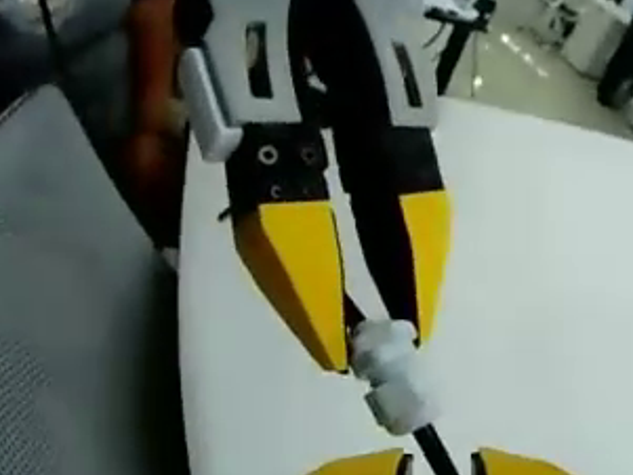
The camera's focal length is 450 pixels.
> How far is the spot at pixel (419, 276) from me, looking through this camera? No need to be exact. Spell it out.
Thirteen centimetres.
> how far is it the spot at pixel (47, 303) to the spot at pixel (558, 270)
No need to be exact. Spell it out.
Forty-eight centimetres.
> Taking depth into account, what's the distance between the spot at pixel (236, 440) and the spot at pixel (537, 114)? No need to be exact. Spell it out.
Two hundred seventy-nine centimetres.
> How far into the scene is the spot at pixel (558, 270), counting from the camera? No need to be exact. Spell it out.
Forty-four centimetres.
> What's the camera's distance to the spot at pixel (47, 303)? No need to be exact. Spell it out.
Twenty-three centimetres.
> Between the spot at pixel (129, 421) and the spot at pixel (573, 97), what's the distance? No need to be exact. Spell it out.
Three hundred fifty-four centimetres.
> Tell me the distance from the camera to the spot at pixel (129, 421). No need to be exact. Spell it out.
Twenty-six centimetres.
> In terms of distance to the camera, which is greater: the spot at pixel (537, 114) or the spot at pixel (573, 97)?
The spot at pixel (573, 97).
